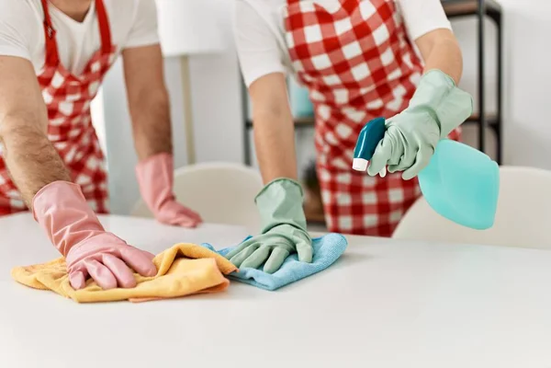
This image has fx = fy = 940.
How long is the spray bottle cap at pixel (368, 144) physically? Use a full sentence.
The true length of the spray bottle cap at pixel (368, 144), not its pixel size, is 0.08 meters.
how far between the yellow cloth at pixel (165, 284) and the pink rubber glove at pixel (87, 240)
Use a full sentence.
The actual distance between the yellow cloth at pixel (165, 284) and the pink rubber glove at pixel (87, 240) is close to 0.22 meters.
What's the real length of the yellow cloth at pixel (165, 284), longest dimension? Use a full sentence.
The true length of the yellow cloth at pixel (165, 284), not its pixel size, is 0.34 meters.
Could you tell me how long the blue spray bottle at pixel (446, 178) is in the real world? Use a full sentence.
Taking its longest dimension, the blue spray bottle at pixel (446, 178) measures about 0.25 meters.
